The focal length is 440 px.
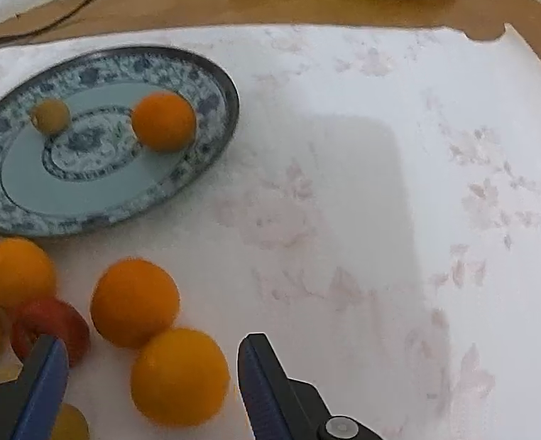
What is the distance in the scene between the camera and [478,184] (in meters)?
0.219

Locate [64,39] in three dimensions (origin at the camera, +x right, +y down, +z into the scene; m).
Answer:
(-0.190, -0.180, 0.366)

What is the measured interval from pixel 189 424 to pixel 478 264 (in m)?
0.144

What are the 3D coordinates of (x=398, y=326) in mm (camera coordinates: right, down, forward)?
(55, 43, 174)

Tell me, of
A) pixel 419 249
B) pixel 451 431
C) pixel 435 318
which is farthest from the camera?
pixel 419 249

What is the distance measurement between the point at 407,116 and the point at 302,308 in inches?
5.74

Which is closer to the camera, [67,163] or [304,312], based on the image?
[304,312]

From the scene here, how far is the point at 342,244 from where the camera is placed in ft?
0.657

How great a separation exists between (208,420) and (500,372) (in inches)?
4.75

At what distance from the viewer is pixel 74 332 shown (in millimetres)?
148

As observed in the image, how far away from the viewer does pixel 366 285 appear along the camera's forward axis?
18.7 centimetres

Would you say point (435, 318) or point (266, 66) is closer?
point (435, 318)

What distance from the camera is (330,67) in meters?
0.294

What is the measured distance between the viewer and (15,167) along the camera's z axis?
0.230m

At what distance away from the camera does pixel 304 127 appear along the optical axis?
25.3 centimetres

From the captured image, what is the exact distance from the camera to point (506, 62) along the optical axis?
30.1cm

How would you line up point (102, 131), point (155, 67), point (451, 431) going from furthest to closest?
point (155, 67) > point (102, 131) > point (451, 431)

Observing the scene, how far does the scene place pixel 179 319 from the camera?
176 millimetres

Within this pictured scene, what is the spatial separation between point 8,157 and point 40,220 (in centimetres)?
7.1

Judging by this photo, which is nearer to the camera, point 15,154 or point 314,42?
point 15,154

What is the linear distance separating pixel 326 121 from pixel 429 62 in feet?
0.376

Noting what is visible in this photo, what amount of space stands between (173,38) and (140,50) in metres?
0.060

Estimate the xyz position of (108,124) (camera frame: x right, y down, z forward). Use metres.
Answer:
(-0.098, -0.060, 0.252)
